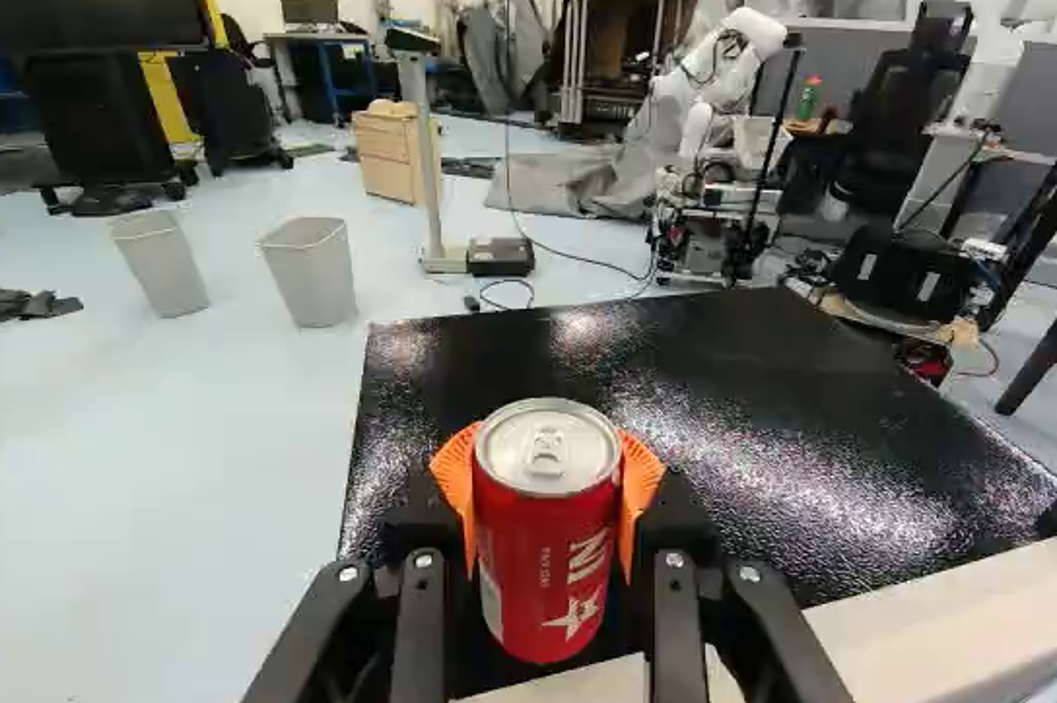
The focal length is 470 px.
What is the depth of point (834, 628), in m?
0.23
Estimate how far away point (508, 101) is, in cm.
717.4
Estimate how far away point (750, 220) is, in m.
2.10
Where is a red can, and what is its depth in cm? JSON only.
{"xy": [548, 556], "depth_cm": 16.9}
